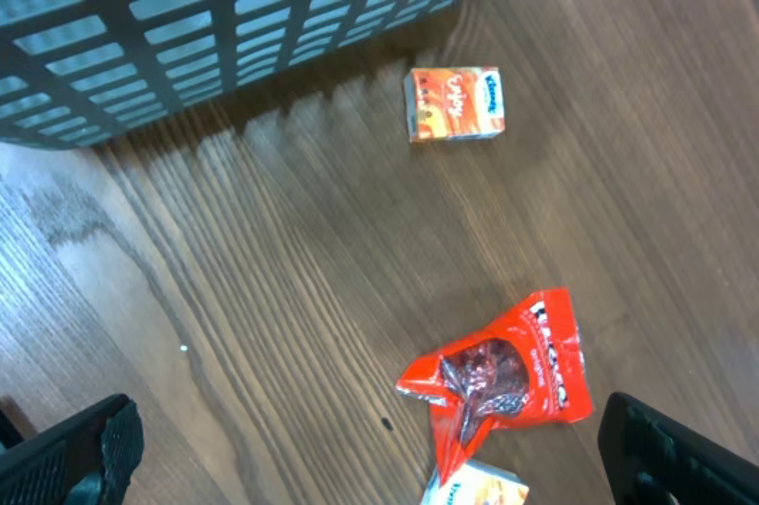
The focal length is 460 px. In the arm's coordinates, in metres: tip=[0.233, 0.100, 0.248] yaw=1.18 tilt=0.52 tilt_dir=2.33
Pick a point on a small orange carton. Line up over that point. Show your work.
Small orange carton: at (453, 94)
Spot straight below the gripper: (290, 304)
Error right in the picture ≈ 0.119 m
Error up in the picture ≈ 0.163 m
Picture right, in the arm's axes = (cos(yaw), sin(yaw)) = (cos(1.18), sin(1.18)) = (0.381, 0.925)
Picture up, in the arm's axes = (-sin(yaw), cos(yaw)) = (-0.925, 0.381)
Move = error right × picture right + error up × picture up = 0.119 × (0.381, 0.925) + 0.163 × (-0.925, 0.381) = (-0.105, 0.172) m
Goal = tip + move = (0.233, 0.100) + (-0.105, 0.172) = (0.128, 0.272) m
Length of the move = √((-0.105)² + 0.172²) = 0.202 m
Lined up before moving (within 0.02 m)? 0.202 ≥ 0.02, so no
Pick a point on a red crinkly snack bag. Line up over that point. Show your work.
Red crinkly snack bag: at (501, 380)
Spot straight below the gripper: (290, 304)
Error right in the picture ≈ 0.154 m
Error up in the picture ≈ -0.054 m
Picture right, in the arm's axes = (cos(yaw), sin(yaw)) = (cos(1.18), sin(1.18)) = (0.381, 0.925)
Picture up, in the arm's axes = (-sin(yaw), cos(yaw)) = (-0.925, 0.381)
Move = error right × picture right + error up × picture up = 0.154 × (0.381, 0.925) + (-0.054) × (-0.925, 0.381) = (0.109, 0.122) m
Goal = tip + move = (0.233, 0.100) + (0.109, 0.122) = (0.342, 0.222) m
Length of the move = √(0.109² + 0.122²) = 0.164 m
Lined up before moving (within 0.02 m)? 0.164 ≥ 0.02, so no
